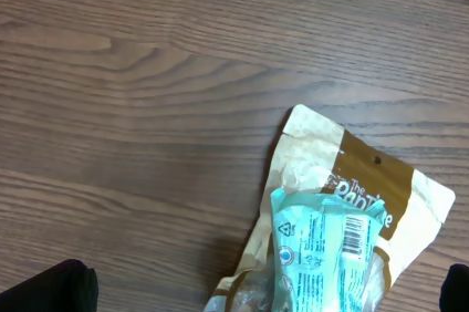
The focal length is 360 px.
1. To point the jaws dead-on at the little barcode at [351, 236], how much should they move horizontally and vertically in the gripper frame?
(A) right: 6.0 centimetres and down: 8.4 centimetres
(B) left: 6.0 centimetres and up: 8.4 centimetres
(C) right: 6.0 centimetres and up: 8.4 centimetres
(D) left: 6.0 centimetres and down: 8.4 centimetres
A
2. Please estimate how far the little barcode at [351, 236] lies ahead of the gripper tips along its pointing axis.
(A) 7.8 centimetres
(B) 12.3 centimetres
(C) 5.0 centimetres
B
